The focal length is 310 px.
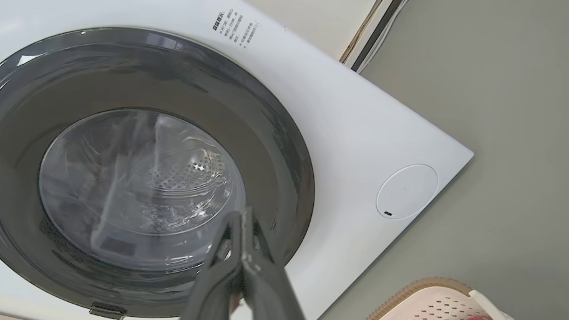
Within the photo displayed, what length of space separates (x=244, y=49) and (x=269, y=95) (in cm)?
5.8

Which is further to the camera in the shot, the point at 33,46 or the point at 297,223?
the point at 297,223

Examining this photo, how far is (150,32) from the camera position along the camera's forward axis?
29.2cm

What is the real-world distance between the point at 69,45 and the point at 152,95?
0.092m

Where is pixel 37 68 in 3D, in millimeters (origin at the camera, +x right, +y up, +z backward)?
(-248, 93, -274)

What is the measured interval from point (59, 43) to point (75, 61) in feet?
0.071

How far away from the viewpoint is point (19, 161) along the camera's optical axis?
0.303m

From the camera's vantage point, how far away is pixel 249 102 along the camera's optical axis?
1.131 feet

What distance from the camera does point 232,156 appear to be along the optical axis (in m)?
0.366

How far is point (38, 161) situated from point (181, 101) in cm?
18.2

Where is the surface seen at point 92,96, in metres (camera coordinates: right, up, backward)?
(-0.205, 0.068, -0.301)

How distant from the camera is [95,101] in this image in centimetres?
30.5

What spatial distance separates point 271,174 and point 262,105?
88 mm

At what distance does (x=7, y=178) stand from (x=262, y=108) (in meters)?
0.307

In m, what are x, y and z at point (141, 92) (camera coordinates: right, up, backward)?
(-0.154, 0.073, -0.313)

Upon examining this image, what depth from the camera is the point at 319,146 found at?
0.413 metres

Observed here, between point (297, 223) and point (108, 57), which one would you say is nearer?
point (108, 57)

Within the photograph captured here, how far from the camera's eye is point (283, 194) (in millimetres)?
399

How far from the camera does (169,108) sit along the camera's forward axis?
32.9 centimetres

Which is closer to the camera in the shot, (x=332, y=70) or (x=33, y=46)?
(x=33, y=46)

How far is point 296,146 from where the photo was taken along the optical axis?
0.377 metres
